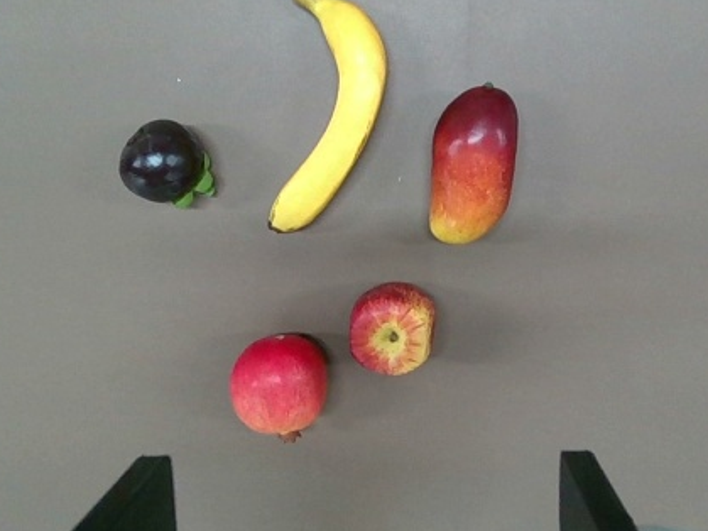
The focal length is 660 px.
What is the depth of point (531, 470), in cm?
58.3
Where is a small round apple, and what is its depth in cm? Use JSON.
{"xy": [394, 315], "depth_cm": 49.8}
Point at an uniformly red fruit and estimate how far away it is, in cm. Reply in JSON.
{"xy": [281, 372], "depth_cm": 50.3}
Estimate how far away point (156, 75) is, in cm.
51.9
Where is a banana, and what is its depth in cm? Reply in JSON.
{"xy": [357, 44], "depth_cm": 48.3}
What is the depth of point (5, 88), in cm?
52.2
